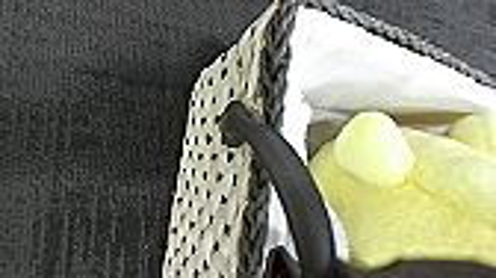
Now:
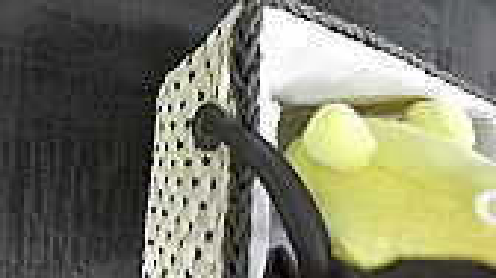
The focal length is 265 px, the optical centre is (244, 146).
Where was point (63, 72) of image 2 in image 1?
[102, 136]
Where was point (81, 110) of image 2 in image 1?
[120, 177]
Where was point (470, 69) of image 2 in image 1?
out of view
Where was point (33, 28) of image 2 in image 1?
[74, 90]
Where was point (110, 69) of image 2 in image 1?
[153, 128]
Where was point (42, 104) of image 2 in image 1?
[79, 174]
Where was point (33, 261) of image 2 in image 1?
out of view
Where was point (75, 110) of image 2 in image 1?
[113, 178]
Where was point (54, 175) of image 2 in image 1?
[88, 256]
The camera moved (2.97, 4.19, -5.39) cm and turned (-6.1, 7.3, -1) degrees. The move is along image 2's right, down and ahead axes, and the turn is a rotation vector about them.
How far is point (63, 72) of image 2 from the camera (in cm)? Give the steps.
Match in image 1: (102, 136)
Lens distortion: small
Corrected for the turn = (102, 136) rotated by (6.1, -7.3, 1) degrees = (54, 102)
Shift in y = 102 - 72 = 30 px
Pixels from centre = 102 - 146 = -44 px
Depth = (focal length · move down - pixels from centre · move ahead) / shift = (265 · 4.19 - (-44) · (-5.39)) / 30 = (1110.35 - 237.16) / 30 = 873.19 / 30 = 29.1 cm
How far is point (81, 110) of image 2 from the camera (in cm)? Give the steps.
Match in image 1: (120, 177)
Lens distortion: small
Corrected for the turn = (120, 177) rotated by (6.1, -7.3, 1) degrees = (77, 147)
Shift in y = 147 - 110 = 37 px
Pixels from centre = 147 - 146 = 1 px
Depth = (focal length · move down - pixels from centre · move ahead) / shift = (265 · 4.19 - 1 · (-5.39)) / 37 = (1110.35 - (-5.39)) / 37 = 1115.74 / 37 = 30.2 cm
